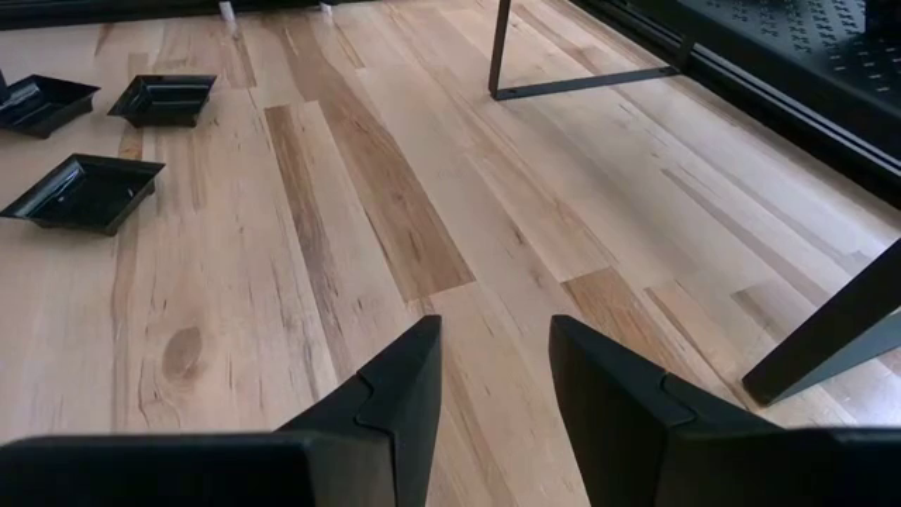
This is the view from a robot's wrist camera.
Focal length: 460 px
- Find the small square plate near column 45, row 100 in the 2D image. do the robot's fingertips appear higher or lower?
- lower
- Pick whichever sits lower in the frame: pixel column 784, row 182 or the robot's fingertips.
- the robot's fingertips
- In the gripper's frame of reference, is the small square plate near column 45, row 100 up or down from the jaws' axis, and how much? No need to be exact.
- 2 inches up
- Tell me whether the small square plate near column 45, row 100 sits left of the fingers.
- yes
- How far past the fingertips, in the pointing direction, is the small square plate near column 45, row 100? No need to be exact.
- 11 inches
